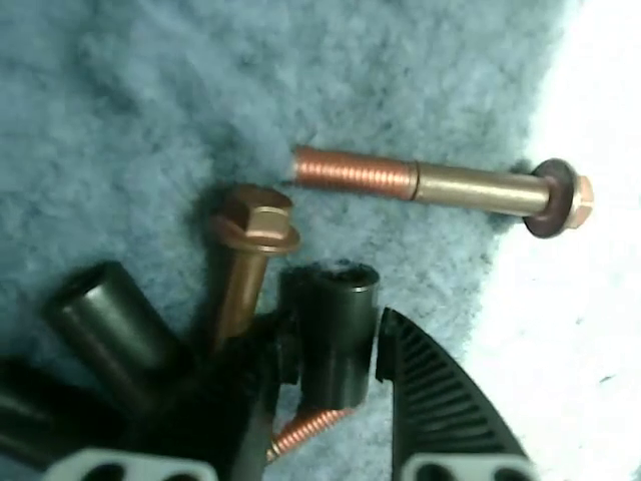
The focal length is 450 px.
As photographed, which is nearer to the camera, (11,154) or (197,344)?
(11,154)

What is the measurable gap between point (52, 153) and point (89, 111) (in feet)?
0.037

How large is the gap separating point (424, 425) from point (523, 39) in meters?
0.091

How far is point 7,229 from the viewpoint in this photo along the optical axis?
9.3cm

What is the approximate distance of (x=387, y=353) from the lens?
0.110 m

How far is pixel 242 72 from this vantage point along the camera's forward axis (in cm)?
9.5

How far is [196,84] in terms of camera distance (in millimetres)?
93

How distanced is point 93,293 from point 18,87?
41 mm

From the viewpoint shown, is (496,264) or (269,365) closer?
(269,365)

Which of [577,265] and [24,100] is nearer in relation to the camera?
[24,100]

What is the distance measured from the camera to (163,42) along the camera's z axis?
8.9 cm

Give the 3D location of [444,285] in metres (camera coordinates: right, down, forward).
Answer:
(0.032, 0.012, 0.128)

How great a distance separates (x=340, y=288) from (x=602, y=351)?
10.8 cm

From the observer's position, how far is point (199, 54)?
91 mm

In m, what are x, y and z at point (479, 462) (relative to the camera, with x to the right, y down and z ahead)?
(0.024, 0.036, 0.073)

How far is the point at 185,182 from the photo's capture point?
9.9 centimetres

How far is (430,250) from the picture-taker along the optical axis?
0.122 m
